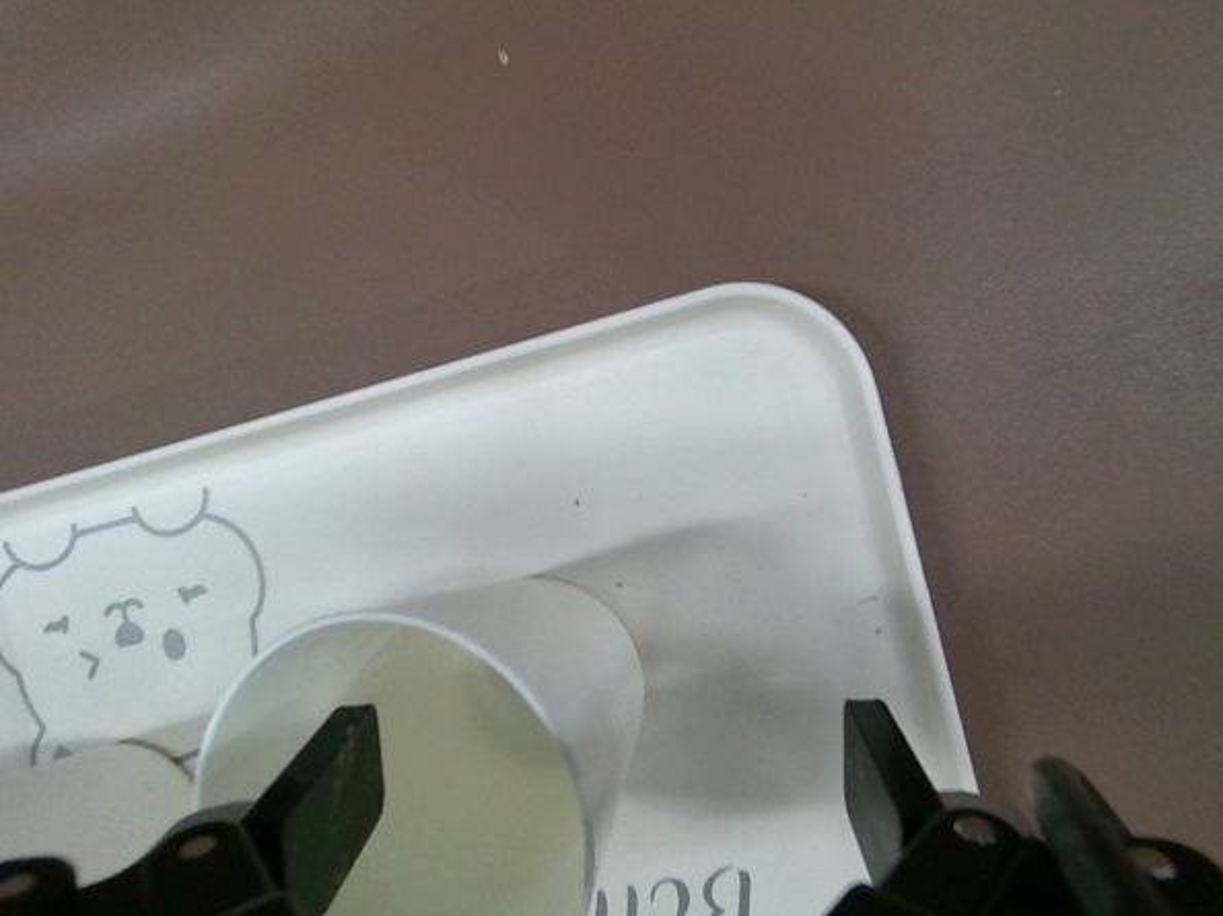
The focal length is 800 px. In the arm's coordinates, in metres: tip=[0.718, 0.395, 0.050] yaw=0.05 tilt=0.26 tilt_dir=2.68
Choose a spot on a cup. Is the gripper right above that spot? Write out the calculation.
Cup: pixel (445, 742)
Spot straight below the gripper: (611, 715)
Offset right in the image ~ -0.053 m
Offset up in the image ~ -0.020 m
Image right, in the arm's axes = (cos(yaw), sin(yaw)) = (cos(0.05), sin(0.05)) = (0.999, 0.050)
Image up, in the arm's axes = (-sin(yaw), cos(yaw)) = (-0.050, 0.999)
Move = offset right * image right + offset up * image up = -0.053 * (0.999, 0.050) + (-0.020) * (-0.050, 0.999) = (-0.052, -0.023) m
Goal = tip + move = (0.718, 0.395) + (-0.052, -0.023) = (0.666, 0.372) m
Length of the move = sqrt((-0.052)**2 + (-0.023)**2) = 0.057 m
Lined up (within 0.02 m)? 0.057 >= 0.02, so no
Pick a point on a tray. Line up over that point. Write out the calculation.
Tray: pixel (723, 423)
Spot straight below the gripper: (611, 715)
Offset right in the image ~ 0.017 m
Offset up in the image ~ 0.060 m
Image right, in the arm's axes = (cos(yaw), sin(yaw)) = (cos(0.05), sin(0.05)) = (0.999, 0.050)
Image up, in the arm's axes = (-sin(yaw), cos(yaw)) = (-0.050, 0.999)
Move = offset right * image right + offset up * image up = 0.017 * (0.999, 0.050) + 0.060 * (-0.050, 0.999) = (0.014, 0.061) m
Goal = tip + move = (0.718, 0.395) + (0.014, 0.061) = (0.732, 0.456) m
Length of the move = sqrt(0.014**2 + 0.061**2) = 0.063 m
Lined up already (within 0.02 m)? 0.063 >= 0.02, so no
